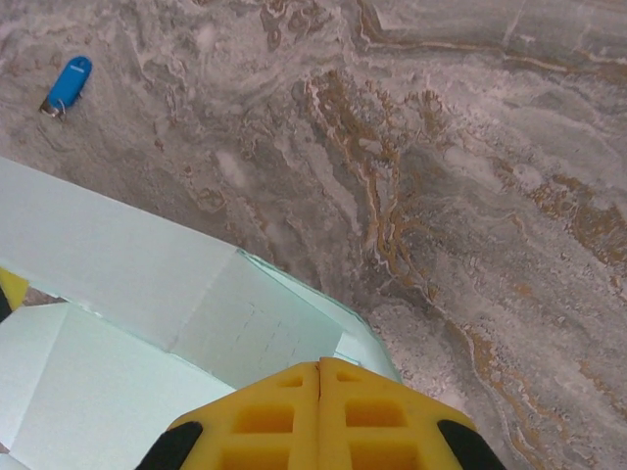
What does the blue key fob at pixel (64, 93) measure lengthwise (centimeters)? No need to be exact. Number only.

6

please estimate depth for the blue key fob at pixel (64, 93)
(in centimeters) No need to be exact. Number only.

31

